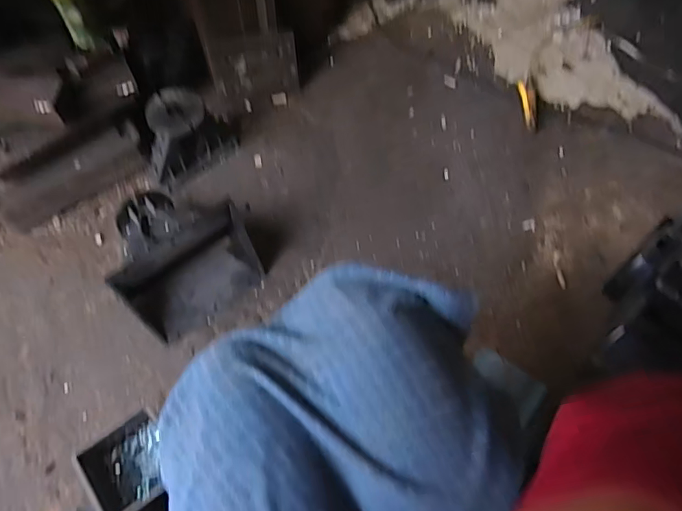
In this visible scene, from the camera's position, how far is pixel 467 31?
1.341 meters

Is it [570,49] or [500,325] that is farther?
[570,49]

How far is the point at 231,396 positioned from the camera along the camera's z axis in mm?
440

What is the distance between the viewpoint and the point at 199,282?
0.941 meters

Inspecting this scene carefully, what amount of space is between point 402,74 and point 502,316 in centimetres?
67.5

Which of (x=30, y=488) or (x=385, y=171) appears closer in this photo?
(x=30, y=488)

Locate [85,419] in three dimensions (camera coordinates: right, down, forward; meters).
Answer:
(-0.465, 0.297, 0.888)

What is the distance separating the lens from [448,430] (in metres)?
0.422

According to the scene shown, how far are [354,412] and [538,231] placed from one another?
0.764m

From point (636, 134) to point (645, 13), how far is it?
1.328ft

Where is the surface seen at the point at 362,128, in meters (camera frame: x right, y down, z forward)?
(0.053, -0.309, 1.186)

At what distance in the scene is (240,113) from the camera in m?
1.196

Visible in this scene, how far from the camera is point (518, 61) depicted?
1259mm

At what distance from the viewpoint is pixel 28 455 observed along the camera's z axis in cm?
85.8

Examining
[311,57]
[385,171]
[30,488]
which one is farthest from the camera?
[311,57]

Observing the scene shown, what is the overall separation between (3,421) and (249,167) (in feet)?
2.250

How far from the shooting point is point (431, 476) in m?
0.411

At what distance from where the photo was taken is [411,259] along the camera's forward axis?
3.381 feet

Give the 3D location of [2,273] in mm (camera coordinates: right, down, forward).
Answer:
(-699, 37, 1010)

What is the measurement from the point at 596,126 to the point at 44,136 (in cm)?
123.5

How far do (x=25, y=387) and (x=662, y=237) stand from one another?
1.206m

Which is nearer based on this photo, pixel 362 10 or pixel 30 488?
pixel 30 488

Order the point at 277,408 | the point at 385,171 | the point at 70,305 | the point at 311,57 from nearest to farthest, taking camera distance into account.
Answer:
1. the point at 277,408
2. the point at 70,305
3. the point at 385,171
4. the point at 311,57
